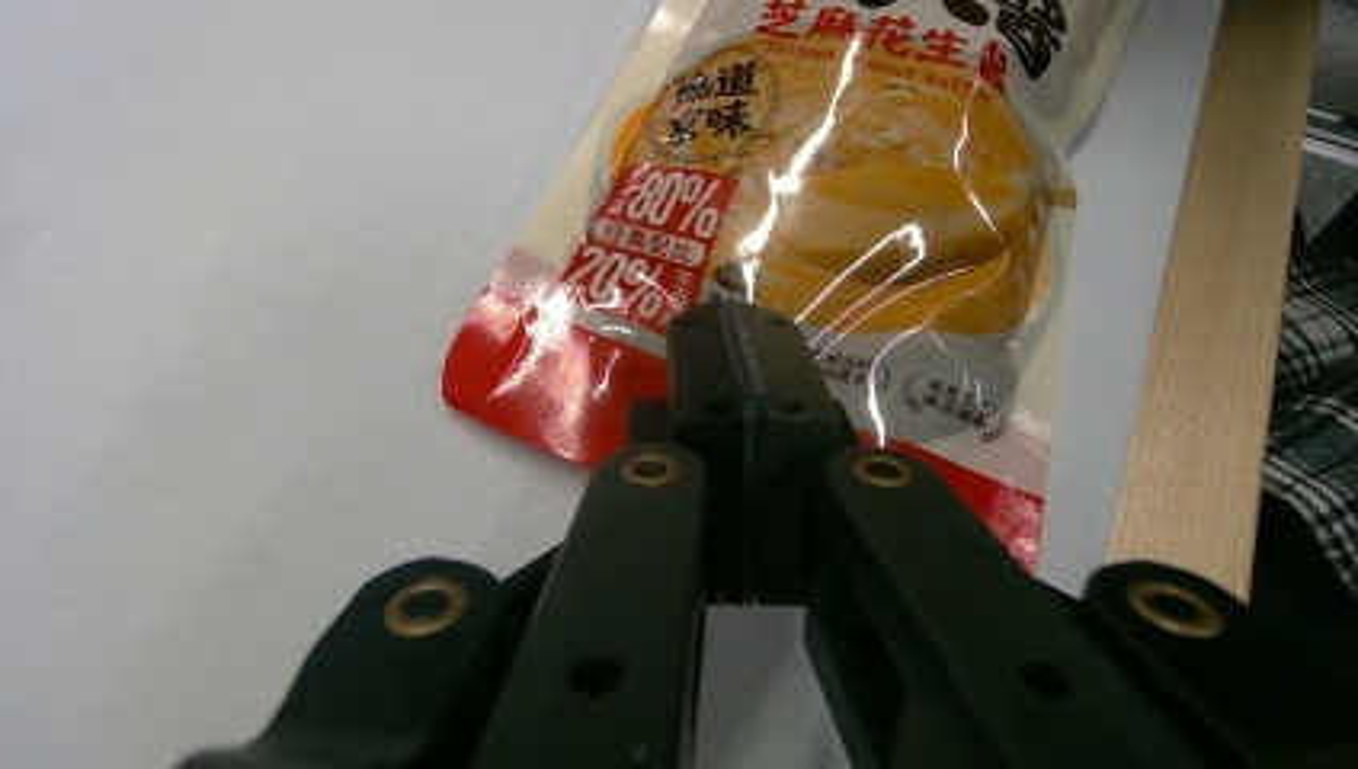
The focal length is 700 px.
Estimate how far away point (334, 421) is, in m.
0.12
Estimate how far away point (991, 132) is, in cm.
11.8
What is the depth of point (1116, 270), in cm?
13.5
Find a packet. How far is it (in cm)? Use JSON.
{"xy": [811, 174], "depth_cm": 11.4}
